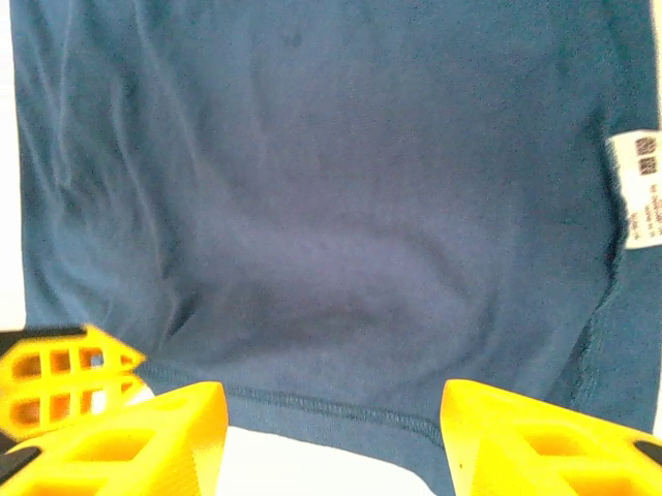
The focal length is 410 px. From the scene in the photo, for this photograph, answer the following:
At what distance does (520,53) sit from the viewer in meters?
0.145

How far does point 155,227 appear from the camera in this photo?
25.7 cm

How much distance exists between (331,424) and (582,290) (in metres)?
0.130

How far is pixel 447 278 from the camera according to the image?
167 millimetres

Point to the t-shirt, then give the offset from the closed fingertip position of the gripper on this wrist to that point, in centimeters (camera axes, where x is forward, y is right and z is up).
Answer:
(331, 206), offset (9.8, 0.1, 5.5)

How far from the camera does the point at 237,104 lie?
0.700 feet

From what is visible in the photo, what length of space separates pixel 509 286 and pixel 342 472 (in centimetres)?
12.7

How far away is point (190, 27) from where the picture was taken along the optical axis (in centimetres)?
22.7

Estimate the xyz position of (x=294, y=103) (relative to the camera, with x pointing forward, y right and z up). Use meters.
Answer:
(0.195, -0.015, 0.070)

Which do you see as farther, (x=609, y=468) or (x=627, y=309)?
(x=627, y=309)

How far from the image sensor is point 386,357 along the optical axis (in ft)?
0.606

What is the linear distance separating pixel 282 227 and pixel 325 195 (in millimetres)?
30

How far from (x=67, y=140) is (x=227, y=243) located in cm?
16.4

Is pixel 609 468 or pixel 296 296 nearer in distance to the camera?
pixel 609 468

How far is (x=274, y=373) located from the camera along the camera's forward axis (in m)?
0.220

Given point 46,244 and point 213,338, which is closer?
point 213,338

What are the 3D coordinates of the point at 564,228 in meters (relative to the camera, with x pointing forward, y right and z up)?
(0.143, 0.085, 0.007)

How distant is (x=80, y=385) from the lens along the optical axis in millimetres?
178

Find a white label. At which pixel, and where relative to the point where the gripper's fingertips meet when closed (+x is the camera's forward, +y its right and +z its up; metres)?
[641, 186], offset (0.039, 0.102, 0.056)
